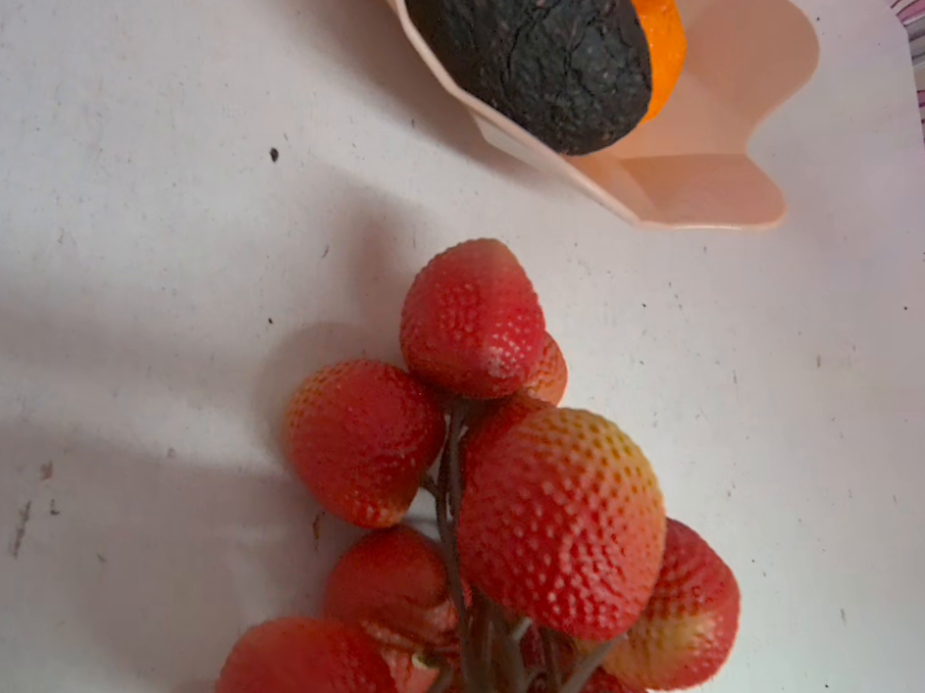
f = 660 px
Input: i wonder if the strawberry-shaped fruit @ <361, 416> is wider than 0.7 inches
Output: Yes.
Input: What's the range from the camera to the fruit bowl in inches? Digits only.
Output: 9.1
Input: The strawberry-shaped fruit @ <361, 416> — depth in inches? Digits only.
Output: 5.9
